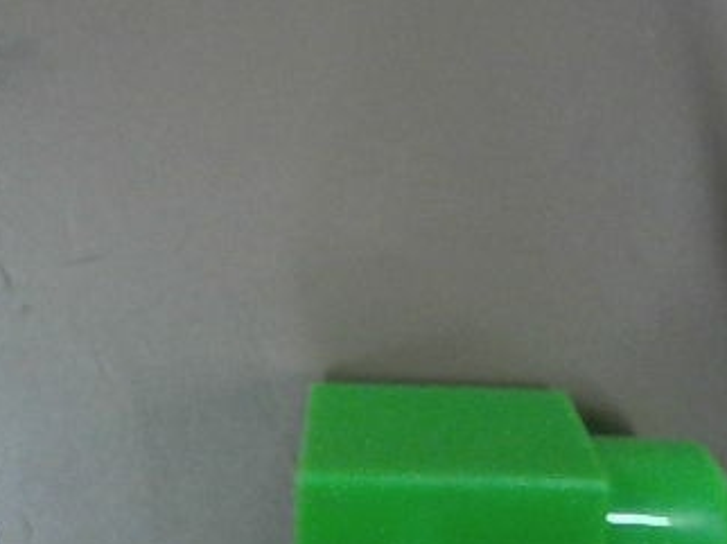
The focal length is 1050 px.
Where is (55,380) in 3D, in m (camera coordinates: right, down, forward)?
(-0.045, 0.016, 0.157)

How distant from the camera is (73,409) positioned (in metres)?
0.158

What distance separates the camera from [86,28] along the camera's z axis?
0.475 ft

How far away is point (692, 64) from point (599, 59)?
13mm

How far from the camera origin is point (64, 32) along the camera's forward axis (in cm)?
14.5

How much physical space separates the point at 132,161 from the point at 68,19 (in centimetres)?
2.1

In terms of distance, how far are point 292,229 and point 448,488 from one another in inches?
1.85

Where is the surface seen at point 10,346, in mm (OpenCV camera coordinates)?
(-51, 11, 156)

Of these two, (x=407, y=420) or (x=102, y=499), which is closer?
(x=407, y=420)

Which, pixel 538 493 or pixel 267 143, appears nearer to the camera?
pixel 538 493

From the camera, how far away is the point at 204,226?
151 millimetres

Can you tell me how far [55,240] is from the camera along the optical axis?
0.499ft

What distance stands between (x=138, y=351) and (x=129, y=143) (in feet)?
0.099

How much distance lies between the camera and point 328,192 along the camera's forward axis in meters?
0.149

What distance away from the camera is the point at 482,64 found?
0.471 feet

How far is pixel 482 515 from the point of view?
12.1 centimetres

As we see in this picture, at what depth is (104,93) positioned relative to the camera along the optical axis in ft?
0.482

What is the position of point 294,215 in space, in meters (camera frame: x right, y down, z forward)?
(-0.010, -0.008, 0.150)

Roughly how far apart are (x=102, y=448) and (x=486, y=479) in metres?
0.065

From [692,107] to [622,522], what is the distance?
0.189ft
